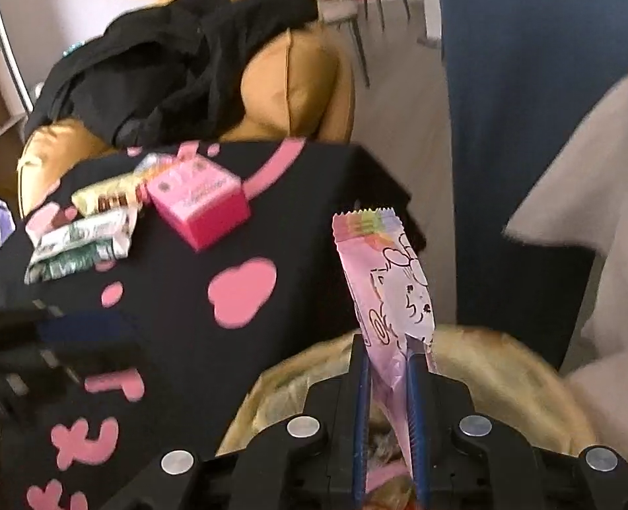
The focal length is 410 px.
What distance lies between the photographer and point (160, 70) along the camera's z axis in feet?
2.29

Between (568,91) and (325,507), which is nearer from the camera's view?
(325,507)

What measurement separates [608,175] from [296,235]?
29.5cm

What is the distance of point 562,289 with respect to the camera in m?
0.42

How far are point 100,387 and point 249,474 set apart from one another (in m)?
0.31

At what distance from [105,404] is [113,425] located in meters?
0.02

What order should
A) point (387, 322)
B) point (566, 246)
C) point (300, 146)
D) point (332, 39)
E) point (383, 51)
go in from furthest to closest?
point (383, 51), point (332, 39), point (300, 146), point (566, 246), point (387, 322)

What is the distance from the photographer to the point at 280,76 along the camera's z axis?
1.765 ft

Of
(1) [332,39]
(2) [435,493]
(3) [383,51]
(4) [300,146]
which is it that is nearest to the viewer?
(2) [435,493]

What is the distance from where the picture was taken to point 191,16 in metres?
0.80

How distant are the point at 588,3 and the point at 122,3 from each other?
2.76 m

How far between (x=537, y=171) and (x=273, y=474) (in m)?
0.38

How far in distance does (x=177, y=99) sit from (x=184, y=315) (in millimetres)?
468

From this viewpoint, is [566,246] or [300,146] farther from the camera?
[300,146]

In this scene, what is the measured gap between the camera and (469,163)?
0.38 meters

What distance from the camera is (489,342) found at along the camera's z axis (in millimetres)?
246

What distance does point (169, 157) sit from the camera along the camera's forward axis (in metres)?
0.56

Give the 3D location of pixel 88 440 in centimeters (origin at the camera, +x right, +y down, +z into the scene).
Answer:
(-18.9, 14.7, 27.0)

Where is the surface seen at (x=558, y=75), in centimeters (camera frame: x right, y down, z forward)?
(20.2, -15.5, 27.6)

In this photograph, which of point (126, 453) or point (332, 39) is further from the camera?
point (332, 39)

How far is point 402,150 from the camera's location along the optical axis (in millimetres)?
1506

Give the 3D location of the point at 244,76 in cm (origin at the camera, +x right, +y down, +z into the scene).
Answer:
(-11.7, -27.7, 59.5)

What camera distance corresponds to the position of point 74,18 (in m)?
1.81
